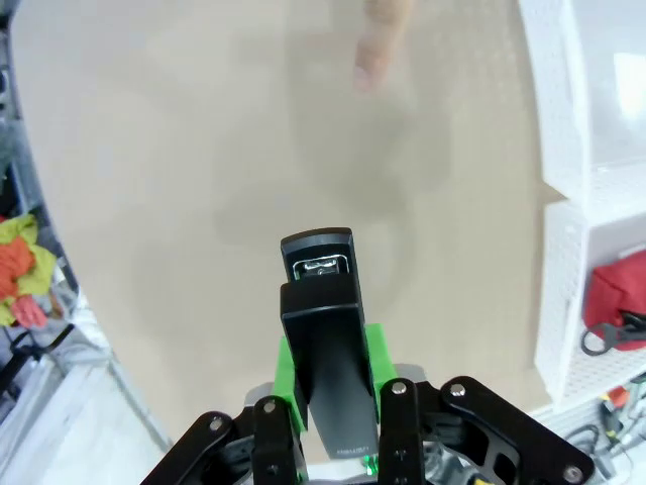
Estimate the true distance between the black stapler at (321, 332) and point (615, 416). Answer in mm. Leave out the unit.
881

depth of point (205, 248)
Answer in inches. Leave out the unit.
11.5

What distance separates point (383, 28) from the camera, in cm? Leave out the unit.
22.8

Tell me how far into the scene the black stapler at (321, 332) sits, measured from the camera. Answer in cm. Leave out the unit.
11.9

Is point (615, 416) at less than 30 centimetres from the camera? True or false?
False.

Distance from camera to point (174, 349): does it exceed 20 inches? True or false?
False.

